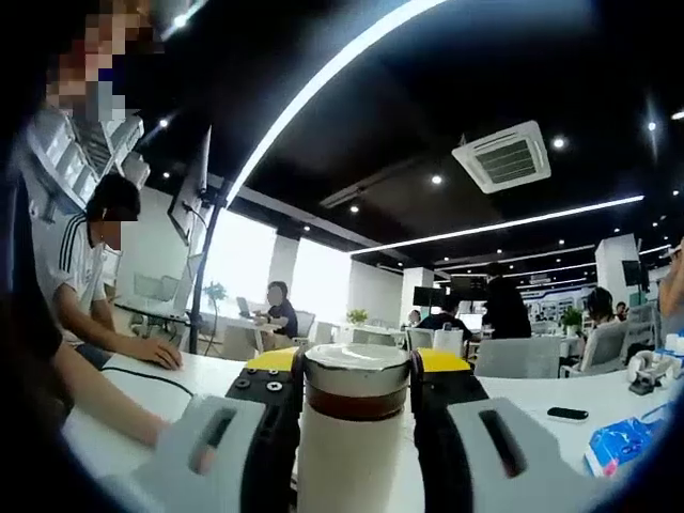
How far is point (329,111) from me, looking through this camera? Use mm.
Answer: 2111
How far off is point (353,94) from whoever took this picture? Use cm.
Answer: 186.9
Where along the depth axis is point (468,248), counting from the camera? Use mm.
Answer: 4928
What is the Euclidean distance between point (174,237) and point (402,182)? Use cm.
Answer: 388.7
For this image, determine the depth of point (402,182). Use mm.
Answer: 3149
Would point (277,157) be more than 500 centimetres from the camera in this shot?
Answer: no
